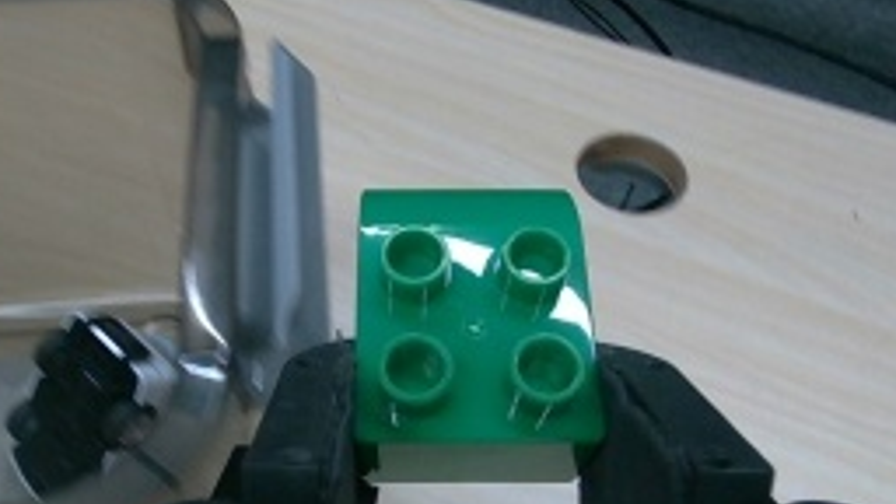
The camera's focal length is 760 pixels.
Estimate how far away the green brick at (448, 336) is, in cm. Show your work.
Real size ≈ 3.0 cm
Edge pixels: (358, 336), (593, 336)
Apparent size = 593 - 358 = 235 px
Distance = focal length · real size / apparent size = 760 · 3.0 / 235 = 9.7 cm
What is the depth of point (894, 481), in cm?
26.6
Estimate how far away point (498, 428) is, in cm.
9.2
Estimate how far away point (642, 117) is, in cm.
36.2
